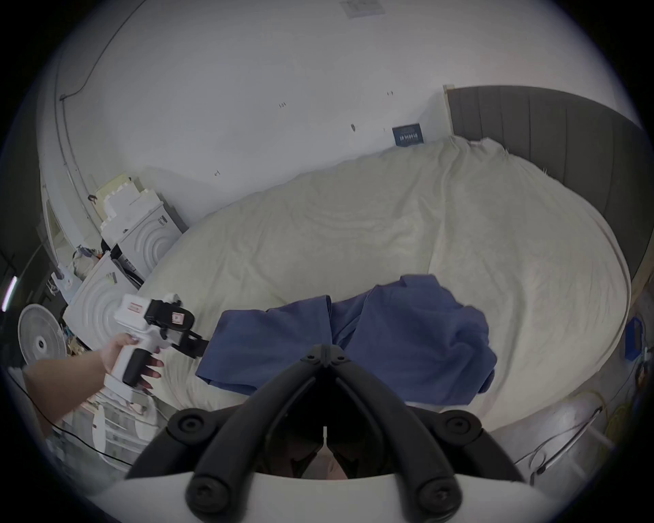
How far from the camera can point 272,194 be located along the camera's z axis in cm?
94.8

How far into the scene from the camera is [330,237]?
0.45m

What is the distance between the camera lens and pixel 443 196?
0.39 m

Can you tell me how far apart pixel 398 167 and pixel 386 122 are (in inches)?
20.65

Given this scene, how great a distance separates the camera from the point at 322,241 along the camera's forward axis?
0.45 m

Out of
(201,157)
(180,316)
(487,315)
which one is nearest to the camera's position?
(487,315)

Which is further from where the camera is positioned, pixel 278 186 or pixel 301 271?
pixel 278 186

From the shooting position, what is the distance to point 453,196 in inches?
15.12

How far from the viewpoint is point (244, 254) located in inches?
21.25

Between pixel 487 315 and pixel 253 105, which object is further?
pixel 253 105

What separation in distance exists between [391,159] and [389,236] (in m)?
0.59

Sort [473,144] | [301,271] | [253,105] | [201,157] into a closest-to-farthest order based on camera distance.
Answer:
1. [301,271]
2. [473,144]
3. [253,105]
4. [201,157]

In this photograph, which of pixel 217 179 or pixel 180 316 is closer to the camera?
pixel 180 316

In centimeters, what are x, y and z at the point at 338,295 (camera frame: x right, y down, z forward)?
(1.8, 5.7, 32.4)

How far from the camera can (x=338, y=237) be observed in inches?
17.34

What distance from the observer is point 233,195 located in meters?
1.29

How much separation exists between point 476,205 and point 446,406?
40.0cm

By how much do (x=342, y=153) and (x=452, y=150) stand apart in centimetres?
65.8

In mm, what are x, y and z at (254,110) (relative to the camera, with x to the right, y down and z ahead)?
(-446, -924, 892)

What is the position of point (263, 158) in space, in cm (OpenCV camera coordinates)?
(-41.8, -67.2, 110.3)

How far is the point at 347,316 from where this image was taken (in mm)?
262

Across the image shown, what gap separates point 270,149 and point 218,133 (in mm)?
409

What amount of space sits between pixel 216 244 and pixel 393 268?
69.6 cm
